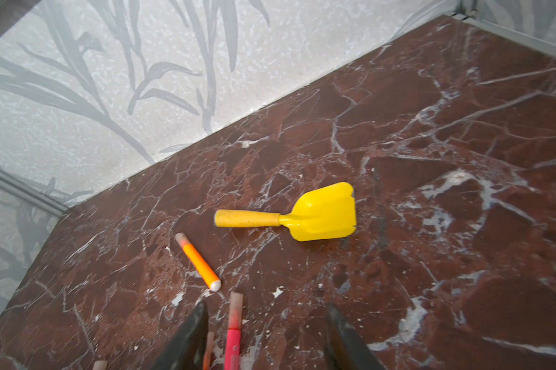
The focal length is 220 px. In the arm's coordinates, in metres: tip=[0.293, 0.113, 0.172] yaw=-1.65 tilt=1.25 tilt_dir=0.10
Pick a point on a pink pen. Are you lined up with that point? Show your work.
Pink pen: at (232, 349)
Spot straight below the gripper: (342, 359)
Gap right in the picture ≈ -0.111 m
Gap up in the picture ≈ 0.012 m
Picture right, in the arm's axes = (cos(yaw), sin(yaw)) = (cos(-1.65), sin(-1.65)) = (-0.079, -0.997)
Picture up, in the arm's axes = (-sin(yaw), cos(yaw)) = (0.997, -0.079)
Move = gap right · picture right + gap up · picture up = -0.111 · (-0.079, -0.997) + 0.012 · (0.997, -0.079) = (0.021, 0.110) m
Target = tip + move = (0.293, 0.113) + (0.021, 0.110) = (0.314, 0.223) m
Distance to move = √(0.021² + 0.110²) = 0.112 m
Lined up (within 0.02 m)? 0.112 ≥ 0.02, so no
